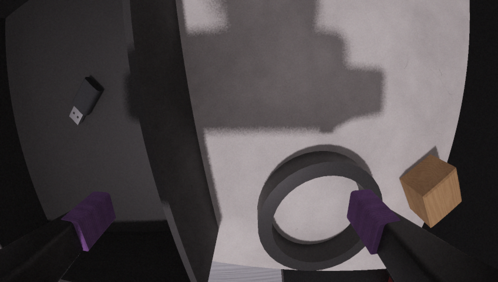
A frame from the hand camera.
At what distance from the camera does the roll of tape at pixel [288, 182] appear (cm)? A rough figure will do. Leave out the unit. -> 15
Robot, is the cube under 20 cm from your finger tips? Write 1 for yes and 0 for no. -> 1
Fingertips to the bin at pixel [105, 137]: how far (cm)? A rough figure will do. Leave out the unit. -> 13
